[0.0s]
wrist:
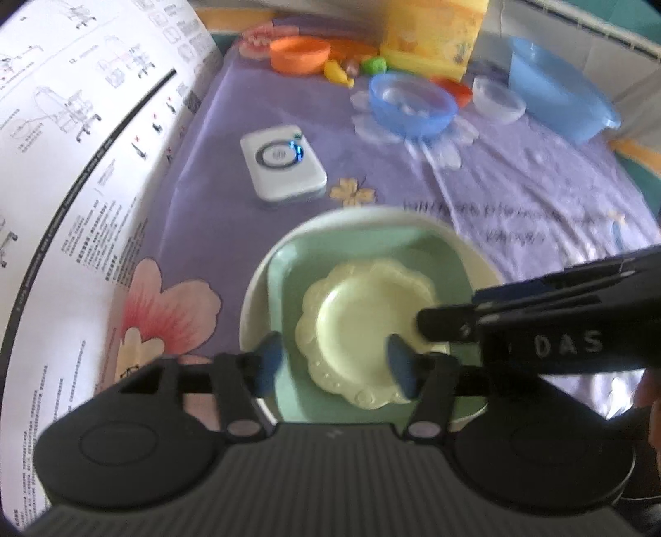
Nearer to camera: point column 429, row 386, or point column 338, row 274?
Point column 429, row 386
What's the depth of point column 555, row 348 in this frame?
68 mm
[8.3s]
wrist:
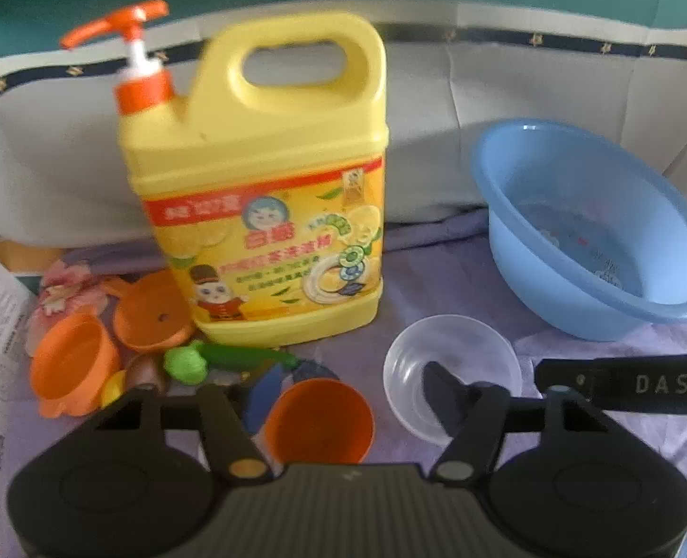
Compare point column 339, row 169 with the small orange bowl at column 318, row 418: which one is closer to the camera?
Point column 339, row 169
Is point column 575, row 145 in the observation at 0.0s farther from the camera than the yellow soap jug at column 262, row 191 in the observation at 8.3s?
Yes
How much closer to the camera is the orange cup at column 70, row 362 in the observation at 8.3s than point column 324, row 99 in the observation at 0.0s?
97 mm
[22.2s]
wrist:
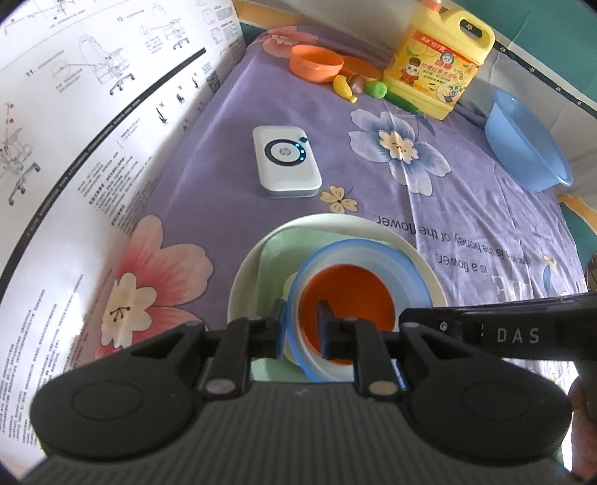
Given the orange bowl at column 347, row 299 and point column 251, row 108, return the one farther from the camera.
Point column 251, row 108
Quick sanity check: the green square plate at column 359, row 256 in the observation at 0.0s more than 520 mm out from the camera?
No
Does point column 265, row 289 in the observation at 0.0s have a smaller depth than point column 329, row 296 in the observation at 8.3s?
Yes
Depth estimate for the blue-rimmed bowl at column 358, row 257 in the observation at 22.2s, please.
186 mm
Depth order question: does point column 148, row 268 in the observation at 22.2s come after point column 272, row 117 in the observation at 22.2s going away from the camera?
No
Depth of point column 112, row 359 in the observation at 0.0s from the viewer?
194 mm
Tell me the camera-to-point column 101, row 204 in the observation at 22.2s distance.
209 mm
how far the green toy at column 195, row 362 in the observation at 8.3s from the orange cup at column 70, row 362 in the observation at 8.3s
148 mm
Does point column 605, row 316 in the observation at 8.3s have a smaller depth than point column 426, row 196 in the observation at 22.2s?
Yes
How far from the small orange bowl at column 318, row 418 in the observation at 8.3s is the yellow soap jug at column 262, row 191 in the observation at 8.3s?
144 mm
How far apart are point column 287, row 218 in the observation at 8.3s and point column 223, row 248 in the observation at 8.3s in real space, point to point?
42 mm
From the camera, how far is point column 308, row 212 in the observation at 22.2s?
264 mm
